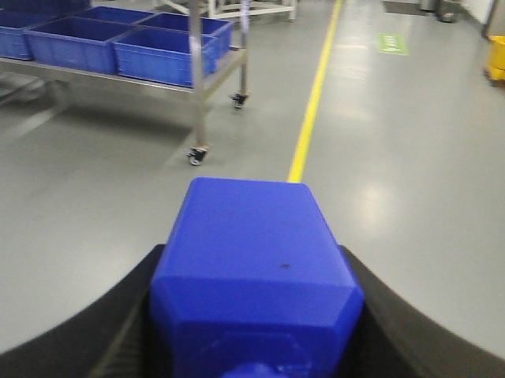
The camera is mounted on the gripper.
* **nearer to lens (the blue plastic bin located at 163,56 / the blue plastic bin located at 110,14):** the blue plastic bin located at 163,56
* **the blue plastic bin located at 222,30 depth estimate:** 82 inches
